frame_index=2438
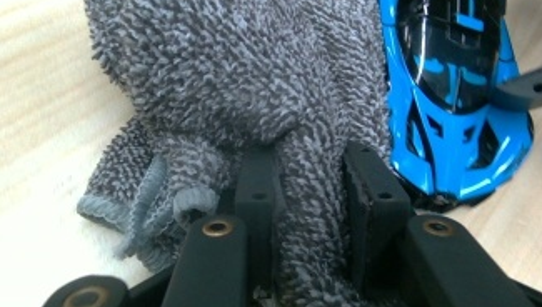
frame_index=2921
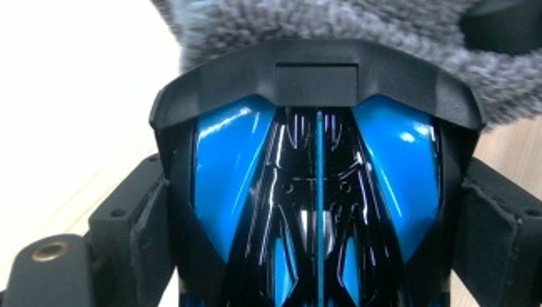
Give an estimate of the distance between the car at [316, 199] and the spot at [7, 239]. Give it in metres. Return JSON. {"estimate_m": 0.199}
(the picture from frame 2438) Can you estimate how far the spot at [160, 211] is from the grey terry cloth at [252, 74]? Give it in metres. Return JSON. {"estimate_m": 0.039}
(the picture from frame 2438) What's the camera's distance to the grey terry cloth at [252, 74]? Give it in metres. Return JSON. {"estimate_m": 0.081}
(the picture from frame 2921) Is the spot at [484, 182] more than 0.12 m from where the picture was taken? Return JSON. {"estimate": false}
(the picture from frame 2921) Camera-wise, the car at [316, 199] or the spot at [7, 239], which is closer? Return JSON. {"estimate": "car at [316, 199]"}
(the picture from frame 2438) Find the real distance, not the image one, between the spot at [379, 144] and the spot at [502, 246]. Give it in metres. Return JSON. {"estimate_m": 0.089}
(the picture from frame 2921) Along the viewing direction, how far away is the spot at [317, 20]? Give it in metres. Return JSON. {"estimate_m": 0.090}
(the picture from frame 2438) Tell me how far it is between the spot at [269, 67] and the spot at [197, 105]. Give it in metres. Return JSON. {"estimate_m": 0.018}
